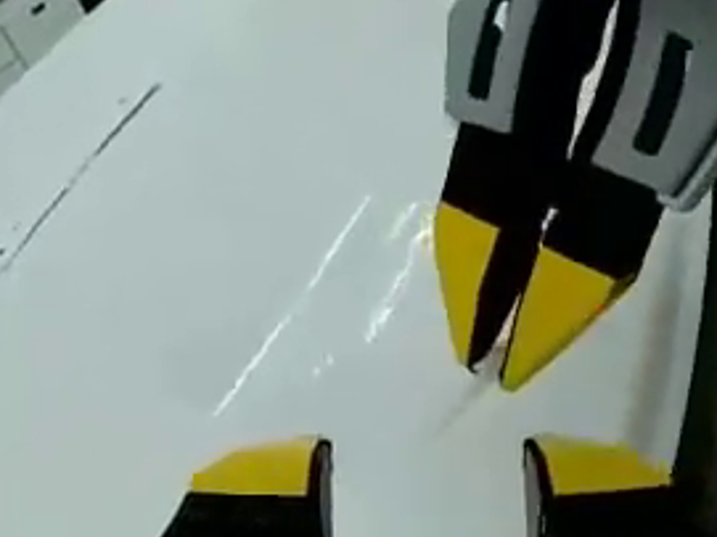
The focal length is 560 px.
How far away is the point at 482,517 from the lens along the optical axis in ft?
0.716

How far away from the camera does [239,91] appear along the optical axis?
0.528m

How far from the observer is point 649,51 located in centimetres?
11.0

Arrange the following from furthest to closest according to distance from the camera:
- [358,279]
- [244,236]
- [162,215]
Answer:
[162,215]
[244,236]
[358,279]

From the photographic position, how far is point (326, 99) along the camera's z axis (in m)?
0.457

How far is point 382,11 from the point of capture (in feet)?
1.738

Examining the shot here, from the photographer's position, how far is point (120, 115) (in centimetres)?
61.1

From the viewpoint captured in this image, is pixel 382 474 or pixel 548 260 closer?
pixel 548 260

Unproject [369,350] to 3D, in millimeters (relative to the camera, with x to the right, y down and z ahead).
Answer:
(5, 43, 292)

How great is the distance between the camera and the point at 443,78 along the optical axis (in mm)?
417

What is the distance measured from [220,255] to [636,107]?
314 mm

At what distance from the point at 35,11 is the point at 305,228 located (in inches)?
97.93

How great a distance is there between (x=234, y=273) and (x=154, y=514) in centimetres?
16.5

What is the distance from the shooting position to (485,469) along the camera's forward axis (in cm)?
23.1

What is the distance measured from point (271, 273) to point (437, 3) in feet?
1.062

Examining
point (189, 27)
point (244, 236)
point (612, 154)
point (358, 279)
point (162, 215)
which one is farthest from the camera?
point (189, 27)

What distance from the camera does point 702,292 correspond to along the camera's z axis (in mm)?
235

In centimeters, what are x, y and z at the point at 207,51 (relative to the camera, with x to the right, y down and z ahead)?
(-19.0, -25.8, 63.4)

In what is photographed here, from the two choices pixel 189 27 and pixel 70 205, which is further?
pixel 189 27

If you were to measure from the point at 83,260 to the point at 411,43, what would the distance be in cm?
34.8

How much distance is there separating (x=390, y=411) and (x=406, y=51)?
1.064ft

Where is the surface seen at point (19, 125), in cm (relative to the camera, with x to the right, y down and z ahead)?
(-56.2, -20.7, 77.7)
